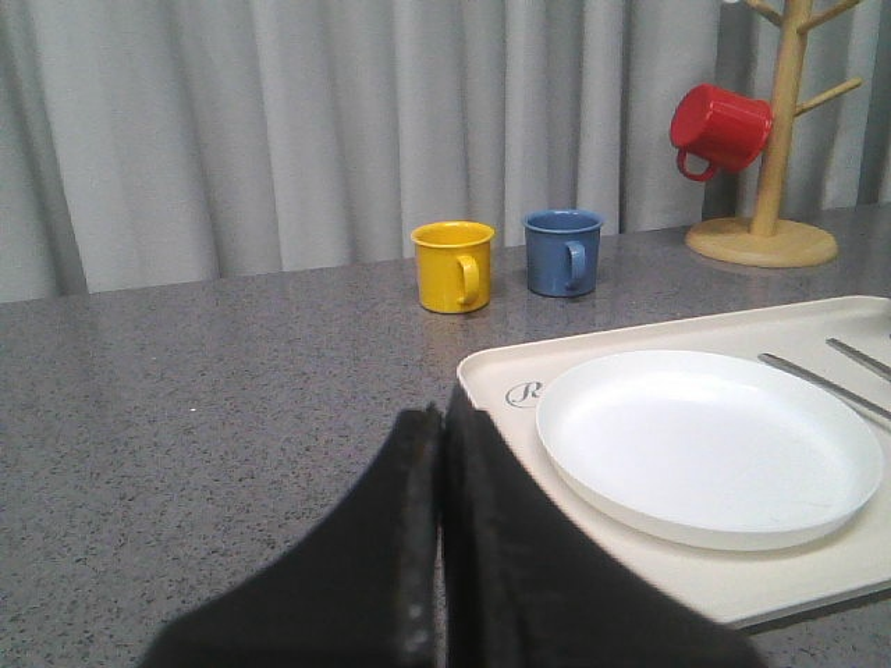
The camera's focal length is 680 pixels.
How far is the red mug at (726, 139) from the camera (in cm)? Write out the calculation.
Physical size: about 9.5 cm
Edges: (671, 122), (760, 150)
Apparent size = sqrt((760 - 671)^2 + (150 - 122)^2) = 93 px
Depth = focal length * physical size / apparent size = 680 * 9.5 / 93 = 69.5 cm
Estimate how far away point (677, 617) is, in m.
0.062
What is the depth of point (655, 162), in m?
0.844
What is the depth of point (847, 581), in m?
0.312
